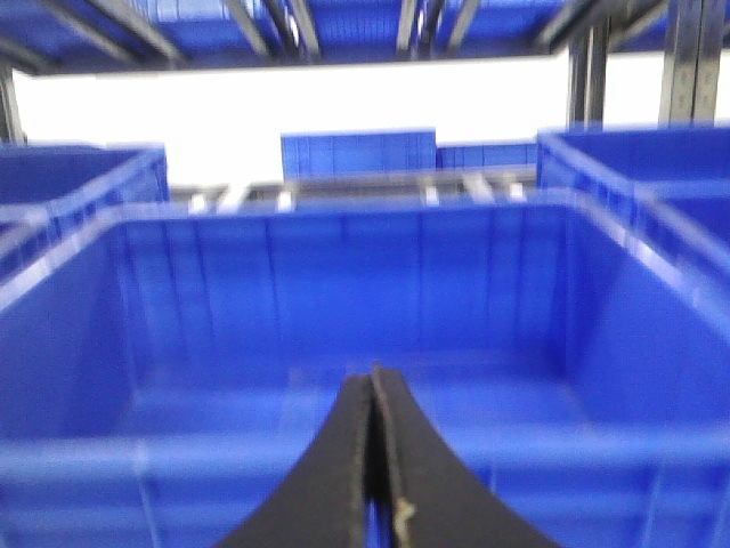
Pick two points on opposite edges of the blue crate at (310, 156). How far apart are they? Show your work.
True size ≈ 42.7 cm
Edges: (282, 157), (435, 152)
Size in pixels = √((435 − 282)² + (157 − 152)²) = 153 px
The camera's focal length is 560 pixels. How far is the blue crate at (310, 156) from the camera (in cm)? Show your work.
Depth = focal length × true size ÷ size in pixels = 560 × 42.7 ÷ 153 = 156.3 cm
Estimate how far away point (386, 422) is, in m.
0.091
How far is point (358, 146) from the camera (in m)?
1.568
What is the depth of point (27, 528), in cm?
23.5
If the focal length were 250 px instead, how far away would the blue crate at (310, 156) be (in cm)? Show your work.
Depth = focal length × true size ÷ size in pixels = 250 × 42.7 ÷ 153 = 69.8 cm
